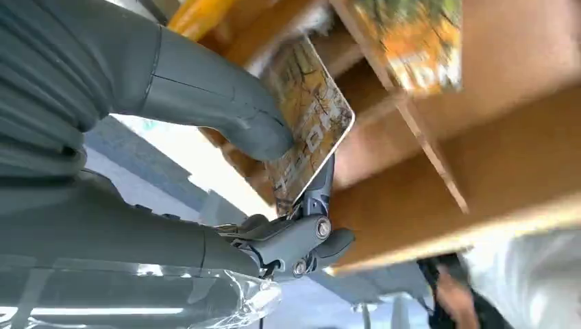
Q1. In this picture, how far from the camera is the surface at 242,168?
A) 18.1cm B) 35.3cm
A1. A)

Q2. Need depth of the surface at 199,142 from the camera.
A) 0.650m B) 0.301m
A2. B)

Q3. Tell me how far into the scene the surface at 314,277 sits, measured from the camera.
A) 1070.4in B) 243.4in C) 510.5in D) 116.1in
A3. D)

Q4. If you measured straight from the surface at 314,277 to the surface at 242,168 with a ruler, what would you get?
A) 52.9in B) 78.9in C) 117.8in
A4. C)

